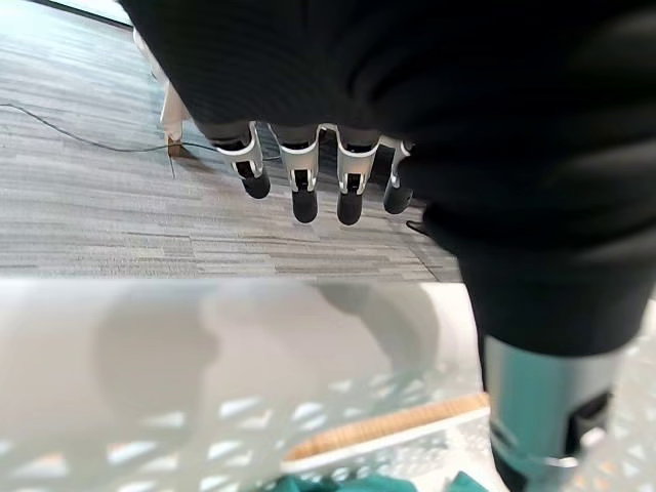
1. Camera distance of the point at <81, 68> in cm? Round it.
The distance from the camera to the point at <81, 68> is 106 cm.
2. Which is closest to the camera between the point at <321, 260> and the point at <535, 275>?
Measured from the camera, the closer of the point at <321, 260> and the point at <535, 275> is the point at <535, 275>.
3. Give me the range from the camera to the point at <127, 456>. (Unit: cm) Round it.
The distance from the camera to the point at <127, 456> is 14 cm.
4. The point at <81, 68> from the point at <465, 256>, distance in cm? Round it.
The segment joining the point at <81, 68> and the point at <465, 256> has a length of 146 cm.
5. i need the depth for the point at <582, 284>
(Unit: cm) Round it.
The camera sees the point at <582, 284> at a depth of 6 cm.
